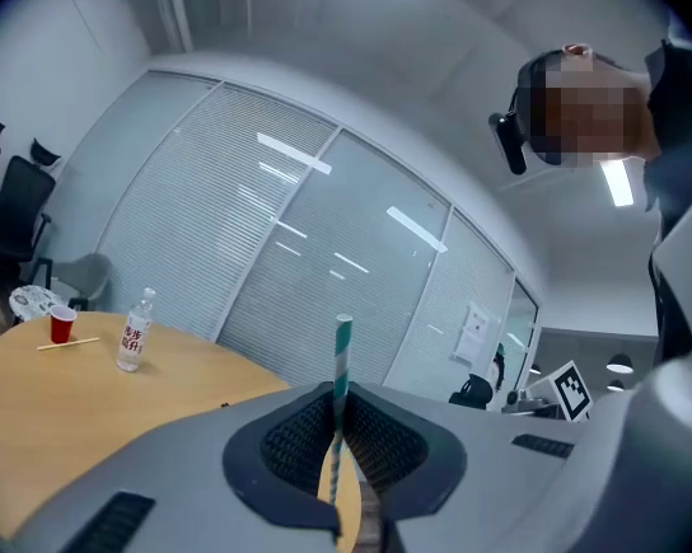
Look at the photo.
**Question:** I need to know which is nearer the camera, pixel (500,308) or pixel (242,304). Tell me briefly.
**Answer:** Checking pixel (500,308) against pixel (242,304), the one with less depth is pixel (242,304).

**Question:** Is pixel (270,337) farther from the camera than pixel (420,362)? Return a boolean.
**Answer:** false

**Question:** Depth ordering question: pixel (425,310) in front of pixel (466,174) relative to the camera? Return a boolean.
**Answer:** true

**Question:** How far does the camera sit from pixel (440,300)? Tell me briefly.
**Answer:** Pixel (440,300) has a depth from the camera of 1.37 meters.

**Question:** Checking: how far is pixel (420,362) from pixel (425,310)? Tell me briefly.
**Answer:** The distance of pixel (420,362) from pixel (425,310) is about 0.38 meters.

